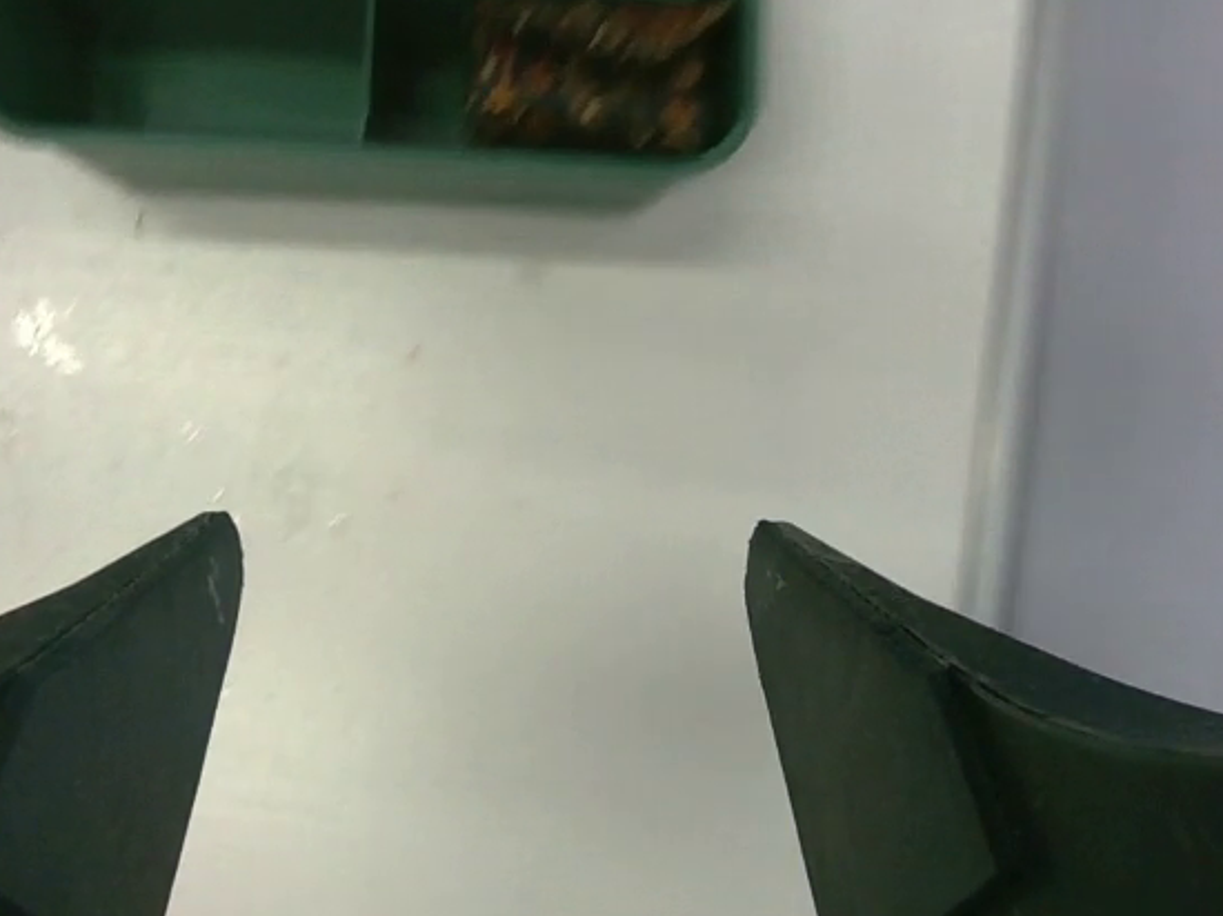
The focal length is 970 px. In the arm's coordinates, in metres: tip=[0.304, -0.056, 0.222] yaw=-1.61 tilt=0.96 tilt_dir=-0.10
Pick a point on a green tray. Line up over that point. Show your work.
Green tray: pixel (214, 36)
Going straight down, the gripper lands at: (457, 521)
Offset right in the image ~ -0.091 m
Offset up in the image ~ 0.179 m
Image right, in the arm's axes = (cos(yaw), sin(yaw)) = (cos(-1.61), sin(-1.61)) = (-0.039, -0.999)
Image up, in the arm's axes = (-sin(yaw), cos(yaw)) = (0.999, -0.039)
Move = offset right * image right + offset up * image up = -0.091 * (-0.039, -0.999) + 0.179 * (0.999, -0.039) = (0.182, 0.084) m
New position = tip + move = (0.304, -0.056) + (0.182, 0.084) = (0.486, 0.028) m
Distance to move = sqrt(0.182**2 + 0.084**2) = 0.200 m
Lined up before the move (within 0.02 m)? 0.200 >= 0.02, so no
